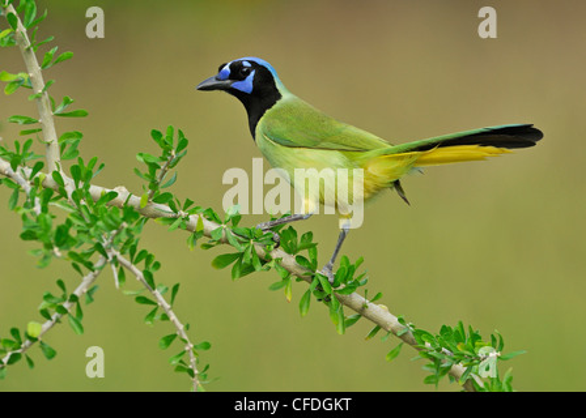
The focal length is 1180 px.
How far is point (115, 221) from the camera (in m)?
0.730
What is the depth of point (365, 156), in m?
0.951
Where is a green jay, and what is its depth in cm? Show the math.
Position in the image: (343, 145)
Opposite edges: (196, 88), (531, 145)
Apparent span = √((531 − 196)² + (145 − 88)²) = 340 px
Physical span ≈ 28.2 cm
Distance = focal length × physical span / apparent span = 1180 × 28.2 / 340 = 97.9 cm
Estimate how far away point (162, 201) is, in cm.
80.5
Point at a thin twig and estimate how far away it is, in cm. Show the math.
Position in the image: (166, 311)
Opposite edges: (113, 250), (199, 385)
Apparent span = √((199 − 113)² + (385 − 250)²) = 160 px
Physical span ≈ 10.4 cm
Distance = focal length × physical span / apparent span = 1180 × 10.4 / 160 = 76.7 cm
